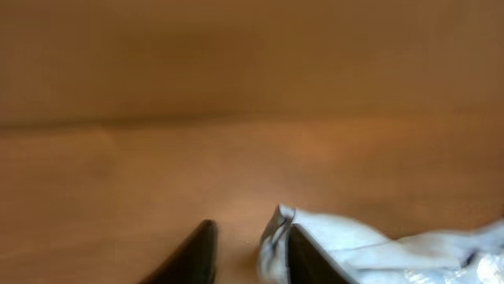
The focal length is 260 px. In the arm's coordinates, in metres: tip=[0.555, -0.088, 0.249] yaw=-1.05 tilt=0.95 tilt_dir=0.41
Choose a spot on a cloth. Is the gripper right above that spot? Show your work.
Cloth: pixel (457, 259)
Where the gripper would land: (220, 264)
Gap right in the image: about 0.323 m
Gap up in the image: about 0.008 m
Image right, in the arm's axes = (cos(yaw), sin(yaw)) = (cos(-1.05), sin(-1.05)) = (0.498, -0.867)
Image up, in the arm's axes = (-sin(yaw), cos(yaw)) = (0.867, 0.498)
Move = gap right * image right + gap up * image up = 0.323 * (0.498, -0.867) + 0.008 * (0.867, 0.498) = (0.168, -0.276) m
Target = tip + move = (0.555, -0.088) + (0.168, -0.276) = (0.723, -0.364) m
Length of the move = sqrt(0.168^2 + (-0.276)^2) = 0.323 m
Lined up (within 0.02 m)? 0.323 >= 0.02, so no
